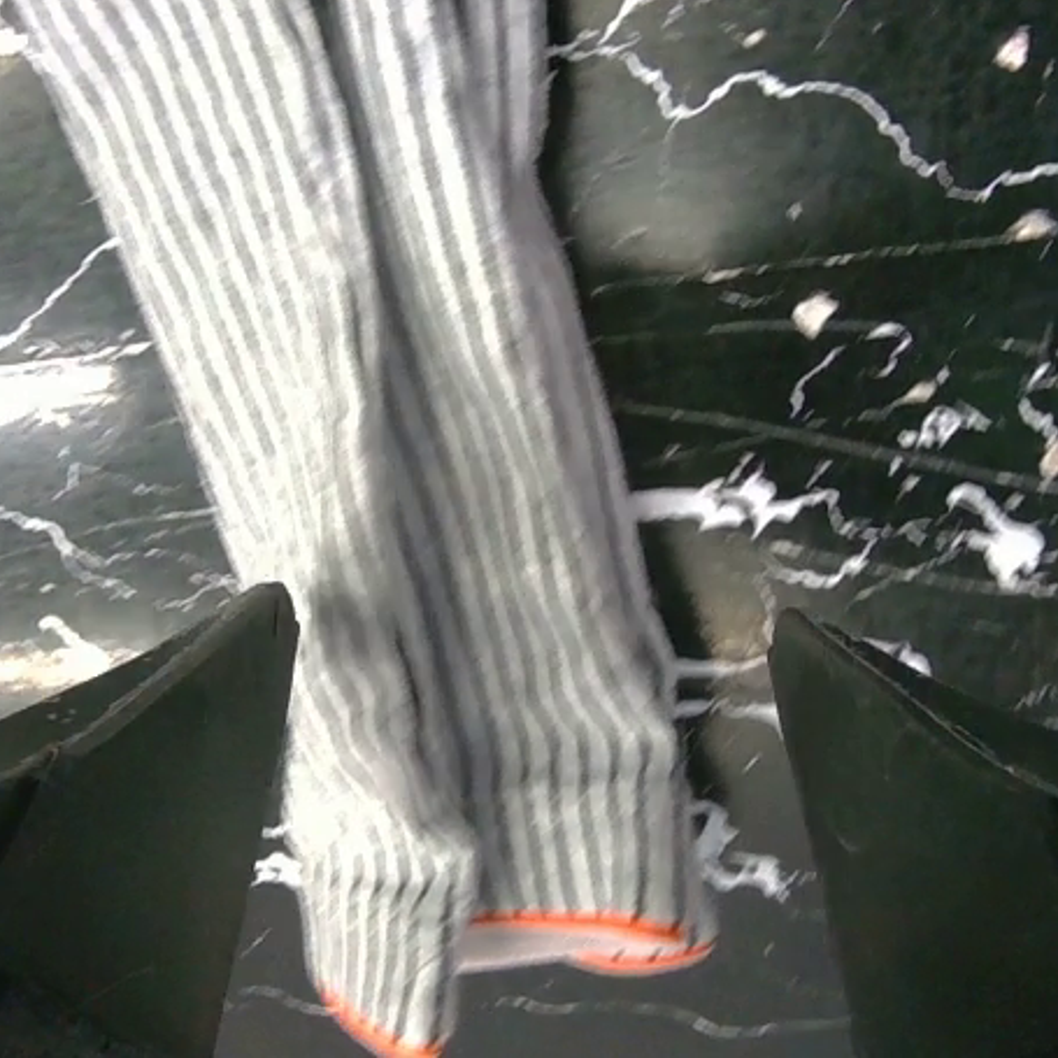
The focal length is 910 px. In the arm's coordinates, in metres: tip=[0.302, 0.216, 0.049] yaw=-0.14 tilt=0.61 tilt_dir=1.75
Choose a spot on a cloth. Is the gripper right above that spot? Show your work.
Cloth: pixel (305, 122)
Going straight down, the gripper lands at: (546, 588)
Offset right in the picture ≈ -0.039 m
Offset up in the picture ≈ 0.080 m
Picture right, in the arm's axes = (cos(yaw), sin(yaw)) = (cos(-0.14), sin(-0.14)) = (0.990, -0.140)
Picture up, in the arm's axes = (-sin(yaw), cos(yaw)) = (0.140, 0.990)
Move = offset right · picture right + offset up · picture up = -0.039 · (0.990, -0.140) + 0.080 · (0.140, 0.990) = (-0.027, 0.085) m
Target = tip + move = (0.302, 0.216) + (-0.027, 0.085) = (0.275, 0.301) m
Length of the move = √((-0.027)² + 0.085²) = 0.089 m
Lined up (within 0.02 m)? 0.089 ≥ 0.02, so no
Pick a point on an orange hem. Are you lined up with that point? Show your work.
Orange hem: pixel (347, 1017)
Going straight down, the gripper lands at: (546, 588)
Offset right in the picture ≈ -0.033 m
Offset up in the picture ≈ -0.079 m
Picture right, in the arm's axes = (cos(yaw), sin(yaw)) = (cos(-0.14), sin(-0.14)) = (0.990, -0.140)
Picture up, in the arm's axes = (-sin(yaw), cos(yaw)) = (0.140, 0.990)
Move = offset right · picture right + offset up · picture up = -0.033 · (0.990, -0.140) + (-0.079) · (0.140, 0.990) = (-0.044, -0.074) m
Target = tip + move = (0.302, 0.216) + (-0.044, -0.074) = (0.258, 0.142) m
Length of the move = √((-0.044)² + (-0.074)²) = 0.086 m
Lined up (within 0.02 m)? 0.086 ≥ 0.02, so no
